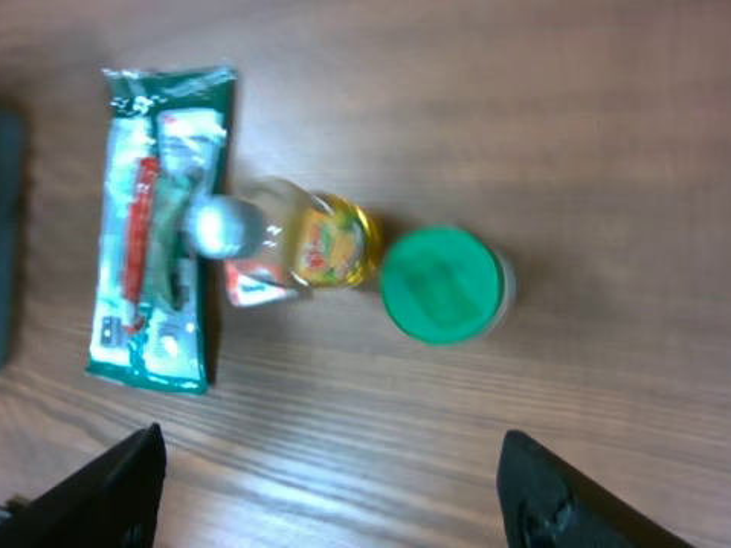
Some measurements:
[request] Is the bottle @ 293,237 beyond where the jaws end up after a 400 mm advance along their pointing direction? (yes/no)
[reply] no
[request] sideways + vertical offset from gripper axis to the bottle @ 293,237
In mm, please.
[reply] Go 22 mm to the left and 25 mm down.
